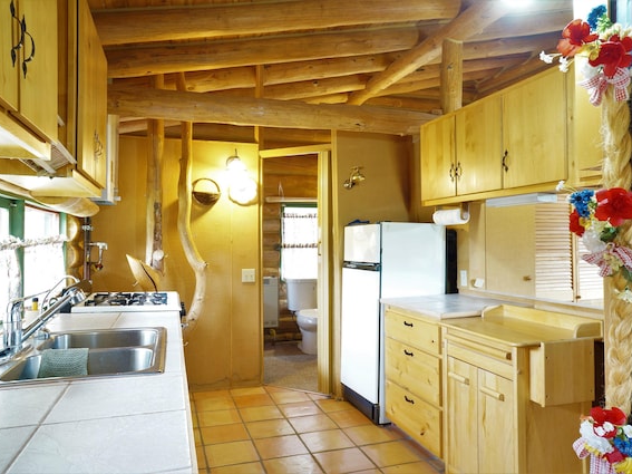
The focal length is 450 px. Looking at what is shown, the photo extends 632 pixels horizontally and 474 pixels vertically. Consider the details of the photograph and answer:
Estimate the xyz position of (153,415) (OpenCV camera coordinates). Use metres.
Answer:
(-0.37, 0.40, 1.03)

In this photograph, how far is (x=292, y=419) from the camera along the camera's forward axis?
3429 millimetres

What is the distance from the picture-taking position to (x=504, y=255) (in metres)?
3.04

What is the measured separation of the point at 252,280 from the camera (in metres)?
4.19

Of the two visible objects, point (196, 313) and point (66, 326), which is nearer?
point (66, 326)

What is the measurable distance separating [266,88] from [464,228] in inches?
92.6

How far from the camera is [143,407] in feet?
3.52

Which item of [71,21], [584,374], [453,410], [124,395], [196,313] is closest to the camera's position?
[124,395]

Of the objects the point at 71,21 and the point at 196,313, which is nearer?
the point at 71,21

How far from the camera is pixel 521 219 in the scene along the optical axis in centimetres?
290

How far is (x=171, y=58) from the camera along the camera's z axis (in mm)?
3179

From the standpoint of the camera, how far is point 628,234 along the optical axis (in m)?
1.23

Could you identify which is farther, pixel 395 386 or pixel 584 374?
pixel 395 386

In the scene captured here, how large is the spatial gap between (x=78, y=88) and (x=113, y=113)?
62.0 inches

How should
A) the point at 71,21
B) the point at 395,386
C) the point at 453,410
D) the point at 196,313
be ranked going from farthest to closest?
the point at 196,313 → the point at 395,386 → the point at 453,410 → the point at 71,21

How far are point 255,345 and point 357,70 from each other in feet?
8.66

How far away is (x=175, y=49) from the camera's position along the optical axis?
3.20 metres

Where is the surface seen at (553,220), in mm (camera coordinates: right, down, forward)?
(1420, -100, 2670)

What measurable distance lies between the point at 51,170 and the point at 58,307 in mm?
619

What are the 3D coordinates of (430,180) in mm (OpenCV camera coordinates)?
(855, -423, 3334)

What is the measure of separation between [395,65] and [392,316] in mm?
2105

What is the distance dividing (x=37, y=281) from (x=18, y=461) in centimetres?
226

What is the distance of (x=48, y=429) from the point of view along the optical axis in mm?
948
